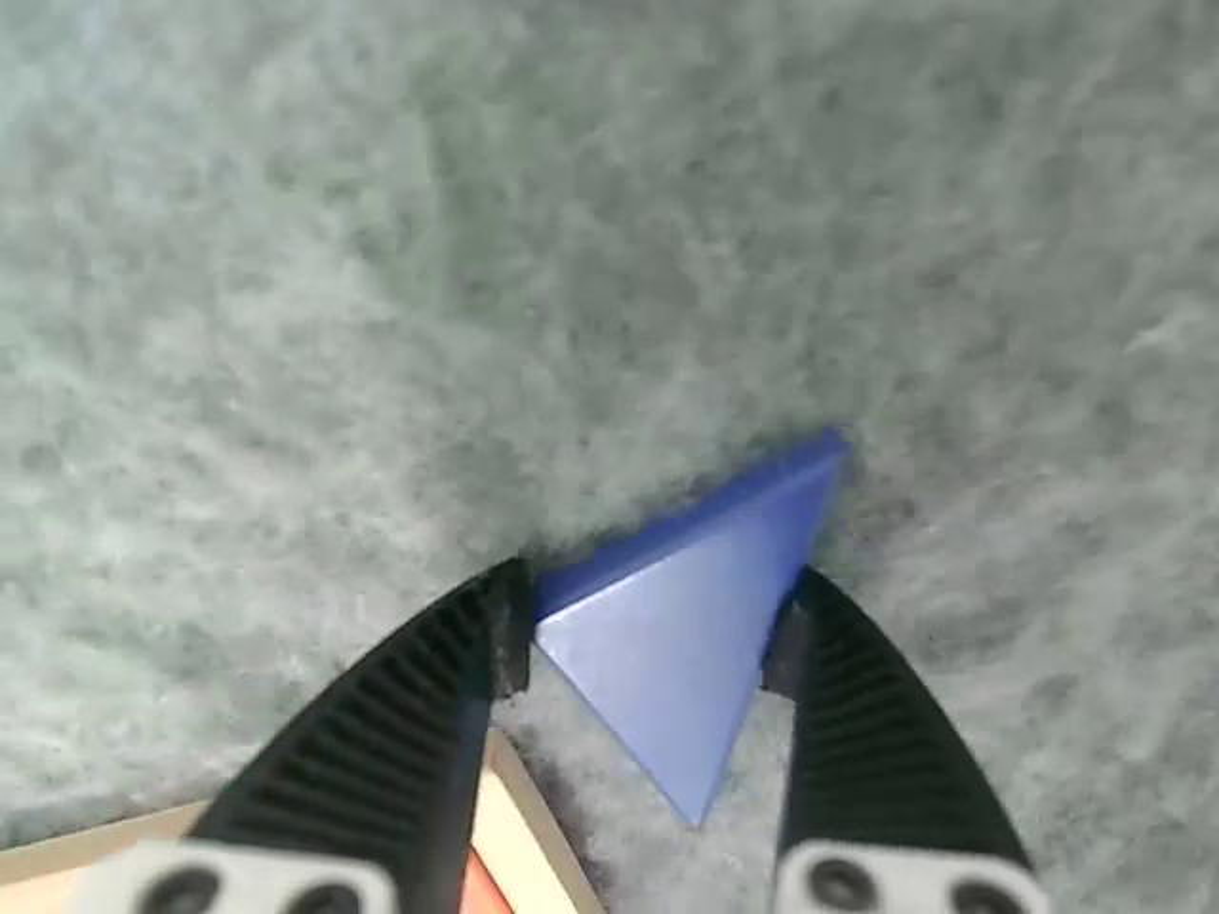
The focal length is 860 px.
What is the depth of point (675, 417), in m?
0.109
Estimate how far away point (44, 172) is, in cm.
9.8
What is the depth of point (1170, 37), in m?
0.088
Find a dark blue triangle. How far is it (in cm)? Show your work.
Location: (677, 646)
Edge pixels: (587, 558), (775, 631)
Apparent size = sqrt((775 - 587)^2 + (631 - 558)^2) = 202 px
Actual size: about 2.7 cm
Distance = focal length * actual size / apparent size = 860 * 2.7 / 202 = 11.5 cm
